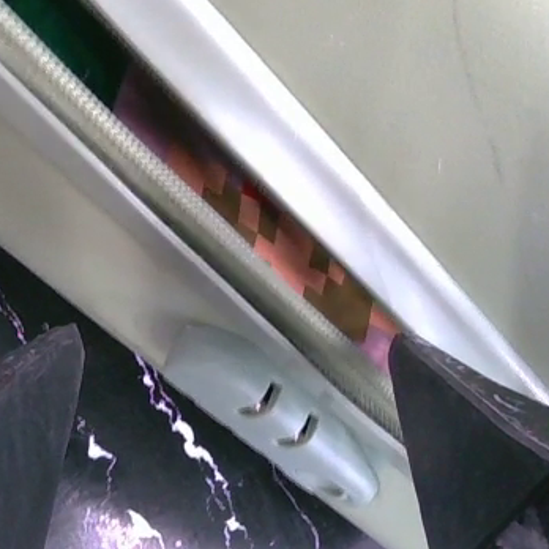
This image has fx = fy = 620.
I need to move sideways to line up with the luggage at [292, 126], and the move is one centimetre to the right.
